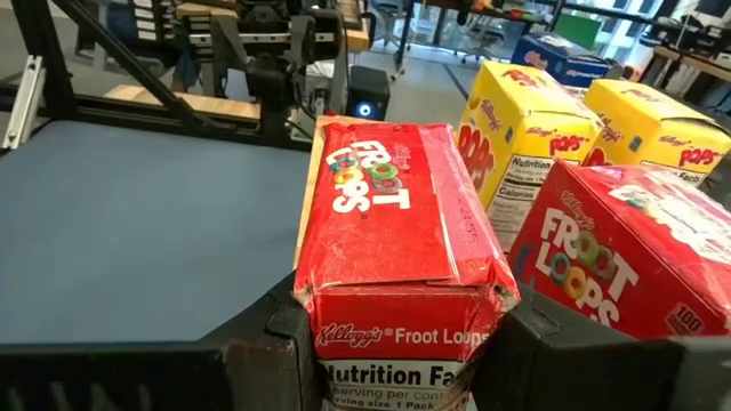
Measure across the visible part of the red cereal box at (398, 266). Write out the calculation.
Real size ≈ 4.1 cm
Edge pixels: (298, 266), (507, 266)
Size in pixels = 507 - 298 = 209 px
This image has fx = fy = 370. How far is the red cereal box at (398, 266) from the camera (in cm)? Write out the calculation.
Distance from the camera = focal length · real size / size in pixels = 370 · 4.1 / 209 = 7.3 cm
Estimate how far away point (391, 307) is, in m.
0.069
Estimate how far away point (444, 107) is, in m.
3.470
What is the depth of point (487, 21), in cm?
455.2
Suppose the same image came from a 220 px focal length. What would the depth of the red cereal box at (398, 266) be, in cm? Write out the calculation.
Distance from the camera = focal length · real size / size in pixels = 220 · 4.1 / 209 = 4.3 cm
